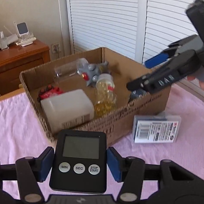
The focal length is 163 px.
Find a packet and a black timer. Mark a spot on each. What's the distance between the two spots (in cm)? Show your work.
Packet: pixel (156, 129), depth ~ 26.0 cm
Black timer: pixel (80, 161), depth ~ 13.1 cm
Offset in the image plane ~ 13.3 cm
Depth offset = 26.0 - 13.1 = 12.9 cm
Total distance = sqrt(offset in the image plane**2 + depth offset**2) = sqrt(13.3**2 + 12.9**2) = 18.5 cm
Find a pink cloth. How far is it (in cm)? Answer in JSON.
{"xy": [2, 122], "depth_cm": 34.8}
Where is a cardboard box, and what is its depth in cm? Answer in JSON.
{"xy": [122, 124], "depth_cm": 26.1}
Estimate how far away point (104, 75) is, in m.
0.343
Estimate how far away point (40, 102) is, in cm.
29.2
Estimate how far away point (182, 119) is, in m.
0.311
